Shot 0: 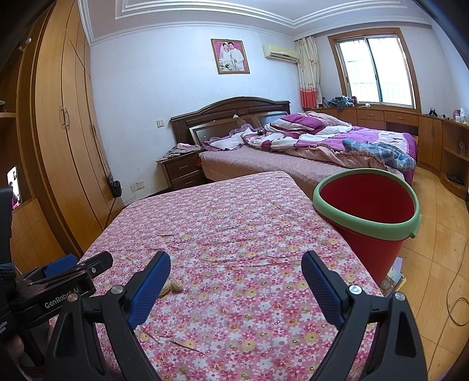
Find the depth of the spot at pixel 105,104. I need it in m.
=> 1.50
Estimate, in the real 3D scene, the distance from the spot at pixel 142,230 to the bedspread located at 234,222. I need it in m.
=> 0.23
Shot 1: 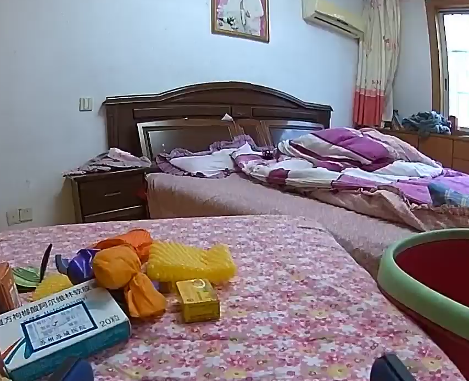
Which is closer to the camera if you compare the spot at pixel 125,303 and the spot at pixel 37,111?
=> spot at pixel 125,303
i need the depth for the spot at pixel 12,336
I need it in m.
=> 0.16
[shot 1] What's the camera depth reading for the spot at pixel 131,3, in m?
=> 2.12
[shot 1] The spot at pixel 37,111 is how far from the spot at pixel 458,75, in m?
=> 3.86
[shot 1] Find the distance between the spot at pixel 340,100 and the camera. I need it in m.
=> 3.39
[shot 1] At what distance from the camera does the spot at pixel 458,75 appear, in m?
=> 2.93
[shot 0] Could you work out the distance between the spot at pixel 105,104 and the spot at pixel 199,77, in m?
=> 1.30
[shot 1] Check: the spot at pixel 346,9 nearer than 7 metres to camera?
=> yes
